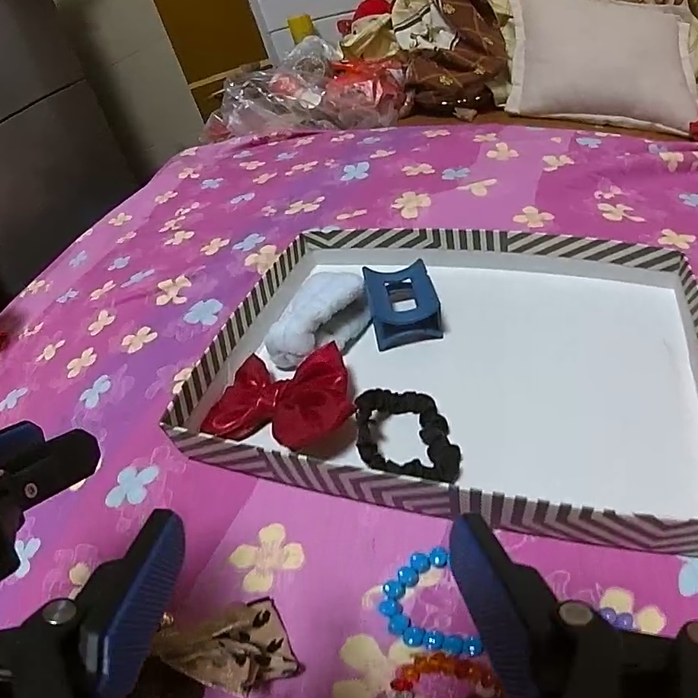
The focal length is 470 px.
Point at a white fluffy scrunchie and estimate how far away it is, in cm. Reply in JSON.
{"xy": [327, 310], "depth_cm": 30.5}
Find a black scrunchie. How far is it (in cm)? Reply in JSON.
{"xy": [433, 427], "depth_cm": 25.4}
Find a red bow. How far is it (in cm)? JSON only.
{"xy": [305, 406], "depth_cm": 27.4}
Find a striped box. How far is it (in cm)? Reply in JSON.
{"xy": [686, 536], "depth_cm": 15.3}
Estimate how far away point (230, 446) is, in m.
0.255
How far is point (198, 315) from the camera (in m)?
0.424
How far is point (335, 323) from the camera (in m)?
0.321
